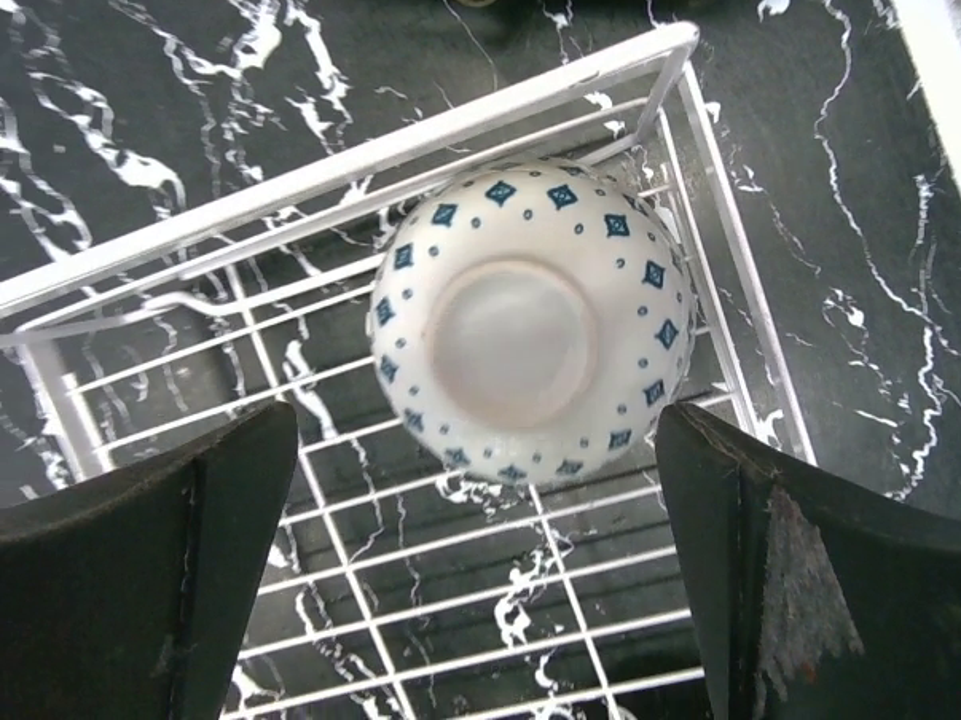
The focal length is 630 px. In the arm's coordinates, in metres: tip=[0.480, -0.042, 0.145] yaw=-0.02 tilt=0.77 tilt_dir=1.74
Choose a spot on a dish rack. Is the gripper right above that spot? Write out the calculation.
Dish rack: pixel (426, 591)
Going straight down, the gripper lands at: (498, 389)
Gap right in the image ≈ -0.052 m
Gap up in the image ≈ -0.122 m
Image right, in the arm's axes = (cos(yaw), sin(yaw)) = (cos(-0.02), sin(-0.02)) = (1.000, -0.020)
Image up, in the arm's axes = (-sin(yaw), cos(yaw)) = (0.020, 1.000)
Move = gap right × image right + gap up × image up = -0.052 × (1.000, -0.020) + (-0.122) × (0.020, 1.000) = (-0.054, -0.121) m
Goal = tip + move = (0.480, -0.042) + (-0.054, -0.121) = (0.426, -0.163) m
Length of the move = √((-0.054)² + (-0.121)²) = 0.133 m
Lined up (within 0.02 m)? 0.133 ≥ 0.02, so no
